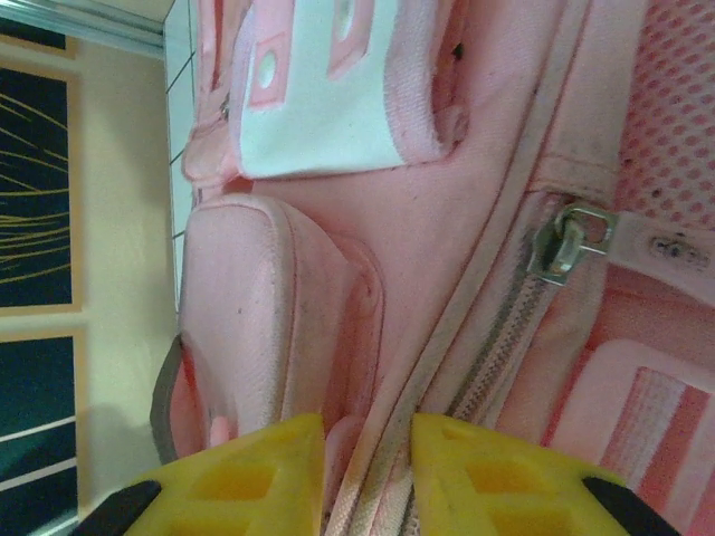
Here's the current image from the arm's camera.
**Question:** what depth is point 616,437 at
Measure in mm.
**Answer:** 89 millimetres.

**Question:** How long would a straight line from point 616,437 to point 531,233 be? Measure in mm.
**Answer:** 45 millimetres.

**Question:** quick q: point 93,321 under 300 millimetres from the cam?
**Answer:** Nope.

